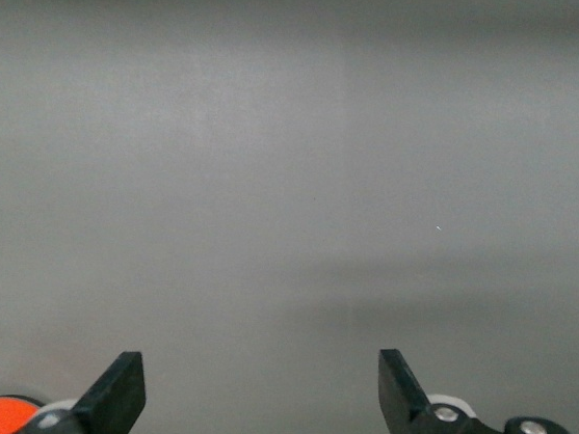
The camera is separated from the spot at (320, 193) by 23.5 in.
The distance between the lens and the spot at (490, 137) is 23.2 in.
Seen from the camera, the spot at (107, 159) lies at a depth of 23.2 in.
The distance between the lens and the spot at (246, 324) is 24.5 in.
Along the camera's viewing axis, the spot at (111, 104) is 22.8 in out.
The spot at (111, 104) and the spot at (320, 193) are 12.9 in apart.
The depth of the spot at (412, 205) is 23.6 in.
